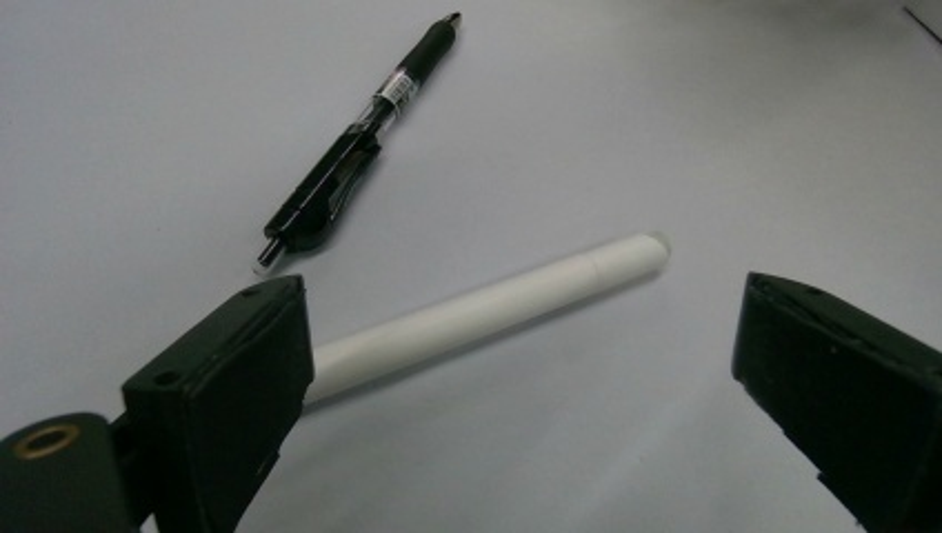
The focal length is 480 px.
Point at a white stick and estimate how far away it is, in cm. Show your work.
Pixel: (458, 320)
Opposite edges: (474, 291), (490, 334)
Size in the image = √((490 - 474)² + (334 - 291)²) = 46 px
Actual size ≈ 1.3 cm
Depth = focal length × actual size / size in the image = 480 × 1.3 / 46 = 13.6 cm
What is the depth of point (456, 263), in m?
0.152
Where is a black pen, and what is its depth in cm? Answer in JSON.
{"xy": [298, 227], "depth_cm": 14.1}
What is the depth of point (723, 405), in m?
0.135
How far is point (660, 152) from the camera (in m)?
0.190
